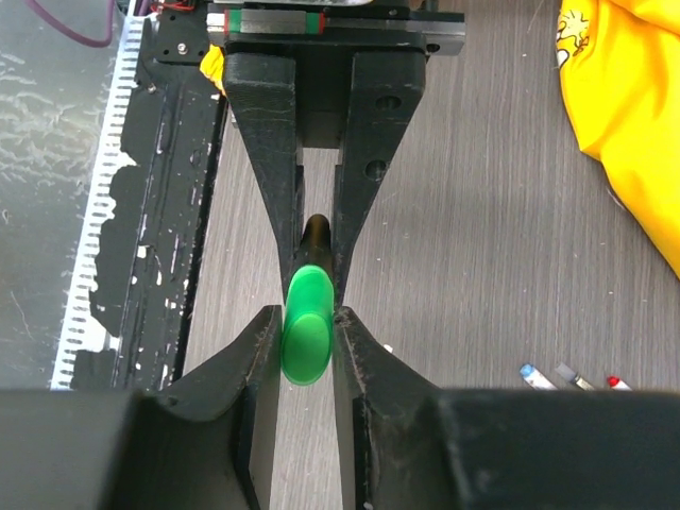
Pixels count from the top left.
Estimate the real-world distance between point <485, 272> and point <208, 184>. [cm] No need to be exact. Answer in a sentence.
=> The vector from point <485, 272> to point <208, 184> has a length of 28 cm.
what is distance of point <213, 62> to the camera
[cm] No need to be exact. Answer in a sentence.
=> The range from the camera to point <213, 62> is 46 cm.
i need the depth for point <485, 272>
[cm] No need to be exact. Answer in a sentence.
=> The distance from the camera to point <485, 272> is 42 cm.
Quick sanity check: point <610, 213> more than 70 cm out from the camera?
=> No.
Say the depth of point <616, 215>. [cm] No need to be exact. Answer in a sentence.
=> The distance from the camera to point <616, 215> is 42 cm.
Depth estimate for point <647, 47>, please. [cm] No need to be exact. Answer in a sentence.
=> As far as I can tell, point <647, 47> is 40 cm from the camera.
